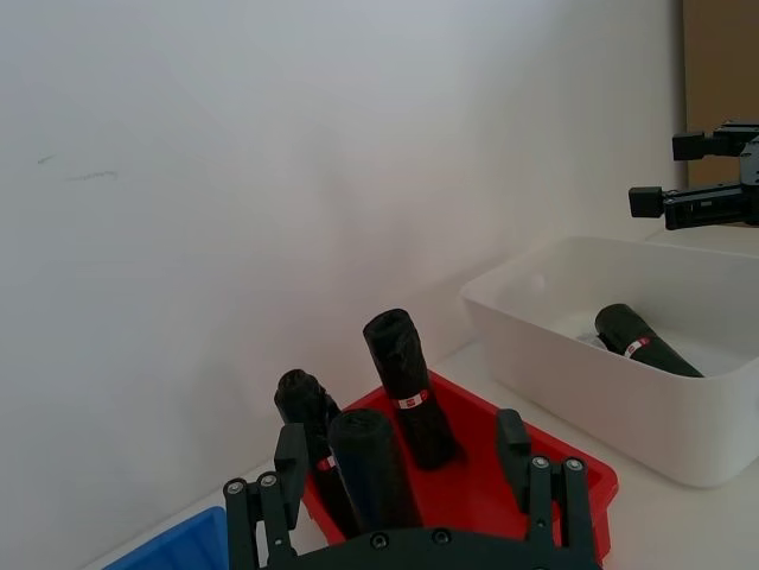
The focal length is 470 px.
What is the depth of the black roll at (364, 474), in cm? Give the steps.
Actual span ≈ 3.9 cm
Opposite edges: (343, 481), (403, 462)
Span in pixels = sqrt((403 - 343)^2 + (481 - 462)^2) = 63 px
Depth = focal length * actual span / span in pixels = 470 * 3.9 / 63 = 29.1 cm
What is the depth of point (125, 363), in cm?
45.4
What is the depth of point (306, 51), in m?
0.483
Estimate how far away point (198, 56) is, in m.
0.435
